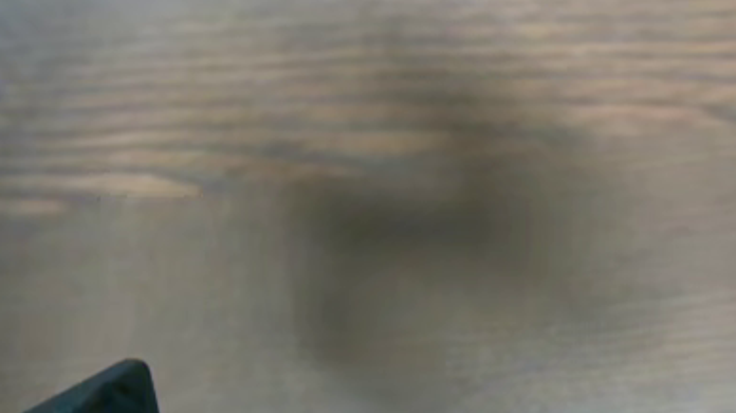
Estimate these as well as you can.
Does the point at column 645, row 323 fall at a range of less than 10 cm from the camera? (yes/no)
No

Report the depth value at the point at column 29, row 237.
Roughly 30.1 cm

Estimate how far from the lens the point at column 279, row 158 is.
Roughly 29.8 cm

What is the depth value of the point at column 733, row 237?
Roughly 25.5 cm

